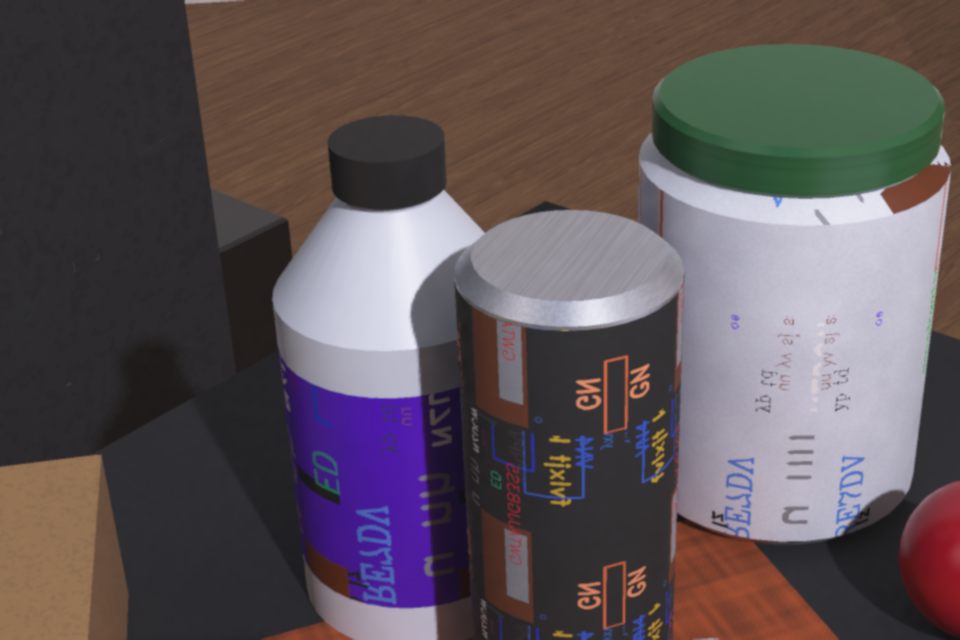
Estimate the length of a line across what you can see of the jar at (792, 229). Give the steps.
Actual size ≈ 15.0 cm
Edges: (785, 543), (797, 44)
Size in the image = √((797 − 785)² + (543 − 44)²) = 499 px
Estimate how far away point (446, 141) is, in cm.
302.7
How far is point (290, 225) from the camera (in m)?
2.736
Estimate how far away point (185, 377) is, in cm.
91.2
